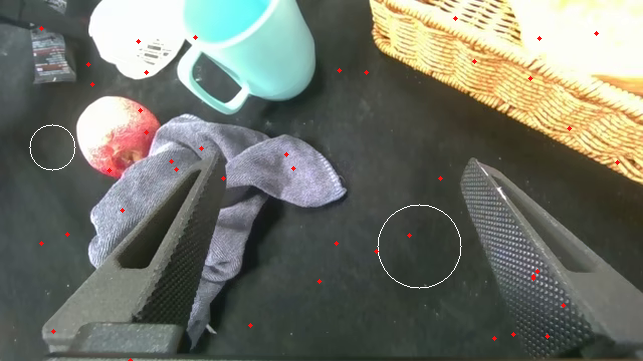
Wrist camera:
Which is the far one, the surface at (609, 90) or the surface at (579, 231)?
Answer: surface at (579, 231)
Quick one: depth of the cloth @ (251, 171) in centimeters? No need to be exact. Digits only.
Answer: 25
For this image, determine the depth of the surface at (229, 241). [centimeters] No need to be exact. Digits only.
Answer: 25
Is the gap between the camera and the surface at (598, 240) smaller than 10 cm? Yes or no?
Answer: No.
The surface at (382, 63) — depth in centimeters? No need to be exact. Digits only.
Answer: 27
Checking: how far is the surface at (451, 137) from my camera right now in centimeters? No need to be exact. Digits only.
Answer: 24
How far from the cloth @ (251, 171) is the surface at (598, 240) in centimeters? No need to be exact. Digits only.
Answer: 24
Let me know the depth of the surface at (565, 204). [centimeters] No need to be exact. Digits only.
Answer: 21
